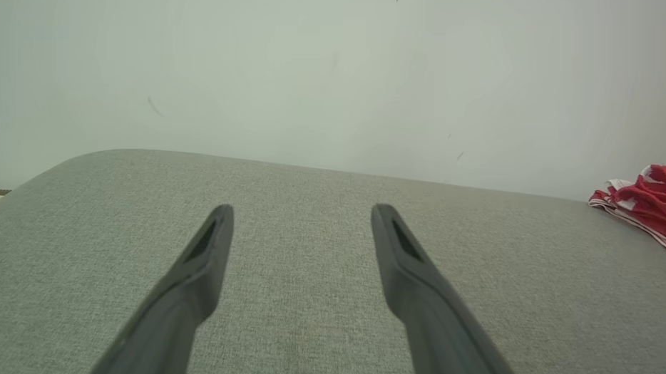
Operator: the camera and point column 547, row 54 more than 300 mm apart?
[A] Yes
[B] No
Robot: [A] Yes
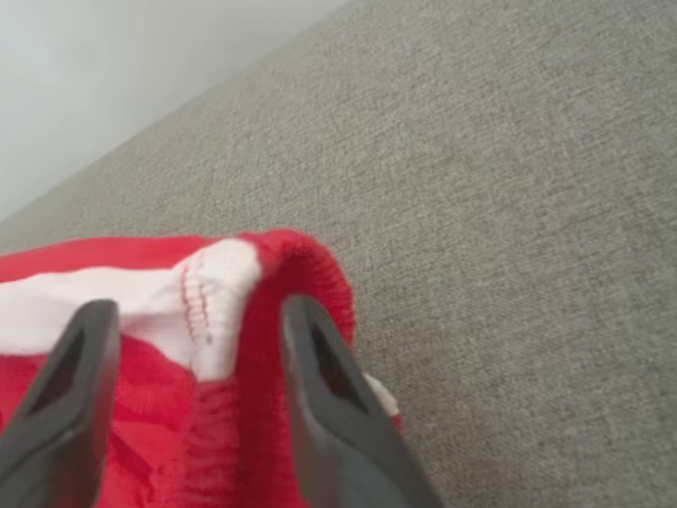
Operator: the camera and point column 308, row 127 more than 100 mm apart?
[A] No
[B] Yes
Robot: [B] Yes
